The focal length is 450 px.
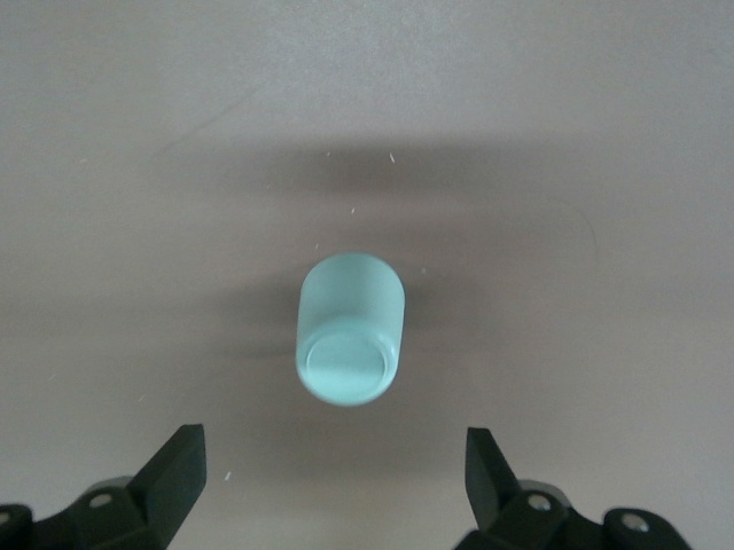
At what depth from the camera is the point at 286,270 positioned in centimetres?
30.9

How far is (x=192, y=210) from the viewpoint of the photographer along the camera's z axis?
293 mm

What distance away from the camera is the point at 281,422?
357 mm

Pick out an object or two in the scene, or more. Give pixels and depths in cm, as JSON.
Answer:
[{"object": "mint green cup", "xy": [350, 329], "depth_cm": 23.2}]

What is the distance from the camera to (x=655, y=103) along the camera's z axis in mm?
268

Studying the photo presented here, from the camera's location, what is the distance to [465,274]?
0.31 m

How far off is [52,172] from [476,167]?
273 mm

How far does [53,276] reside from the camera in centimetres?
31.0

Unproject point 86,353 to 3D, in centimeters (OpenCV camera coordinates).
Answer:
(-21.5, 5.8, 33.3)

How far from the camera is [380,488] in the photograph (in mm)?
383

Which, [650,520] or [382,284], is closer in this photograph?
[650,520]

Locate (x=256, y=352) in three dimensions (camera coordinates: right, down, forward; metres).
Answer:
(-0.085, 0.057, 0.333)

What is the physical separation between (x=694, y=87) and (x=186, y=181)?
12.55 inches

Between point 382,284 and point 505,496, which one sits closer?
point 505,496

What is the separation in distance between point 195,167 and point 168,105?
1.54 inches

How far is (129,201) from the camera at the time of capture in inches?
11.42

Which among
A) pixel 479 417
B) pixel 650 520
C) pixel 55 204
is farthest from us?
pixel 479 417

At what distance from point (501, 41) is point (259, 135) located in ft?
0.51
